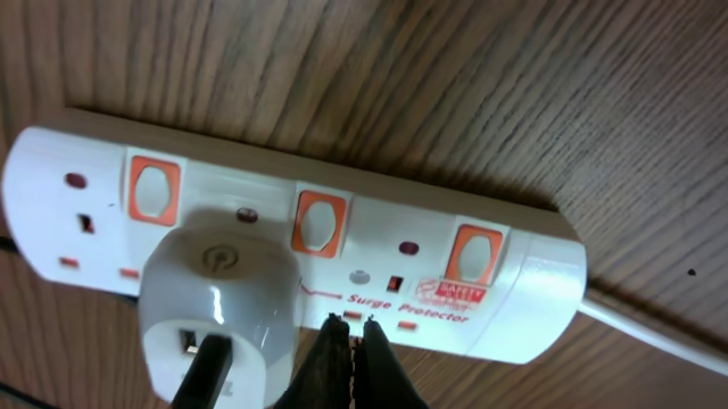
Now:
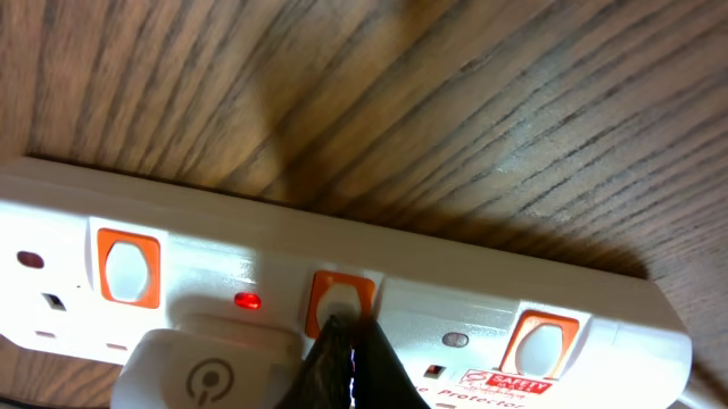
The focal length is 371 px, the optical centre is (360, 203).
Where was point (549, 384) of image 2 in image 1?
[484, 291]
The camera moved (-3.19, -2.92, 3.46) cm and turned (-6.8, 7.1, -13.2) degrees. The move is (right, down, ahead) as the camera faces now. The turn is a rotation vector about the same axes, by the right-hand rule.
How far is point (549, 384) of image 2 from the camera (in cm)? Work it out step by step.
Match in image 1: (484, 291)
Lens distortion: small
Without the rotation = (484, 291) rotated by (6.8, -7.1, 13.2) degrees = (416, 263)
Parallax in x = 416 - 549 = -133 px
Pixels from centre = 416 - 360 = 56 px
Depth = (focal length * move right - pixels from centre * move ahead) / parallax = (371 * (-3.19) - 56 * 3.46) / (-133) = (-1183.49 - 193.76) / (-133) = -1377.25 / (-133) = 10.4 cm
